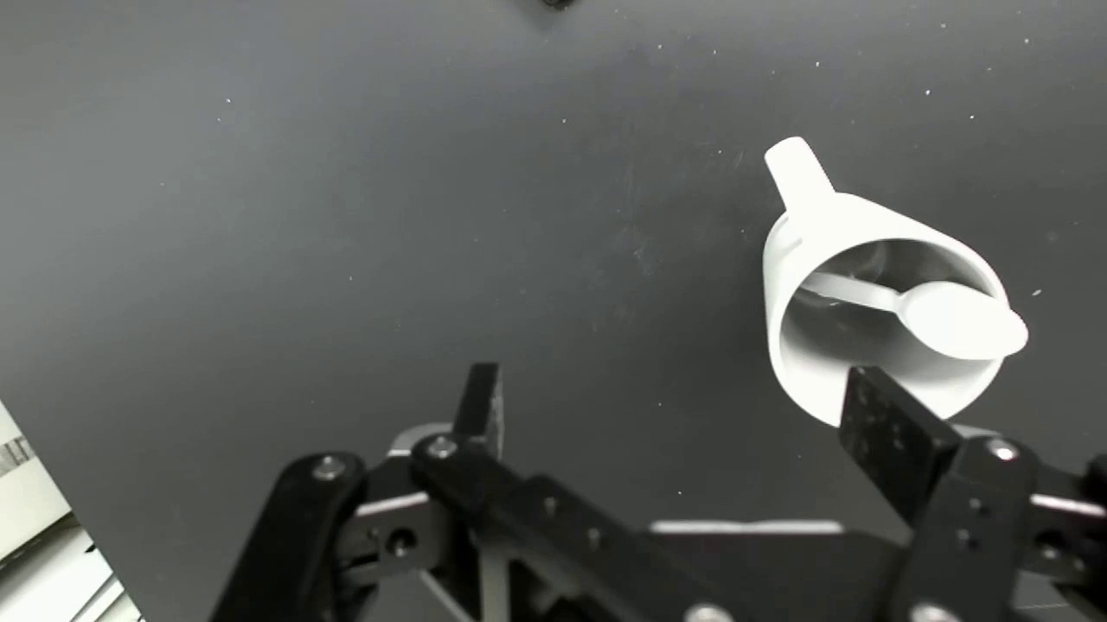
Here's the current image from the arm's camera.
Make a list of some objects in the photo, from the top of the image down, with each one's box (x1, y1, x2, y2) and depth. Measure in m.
- white mug: [763, 137, 1008, 426]; 0.326 m
- white spoon: [801, 272, 1028, 360]; 0.250 m

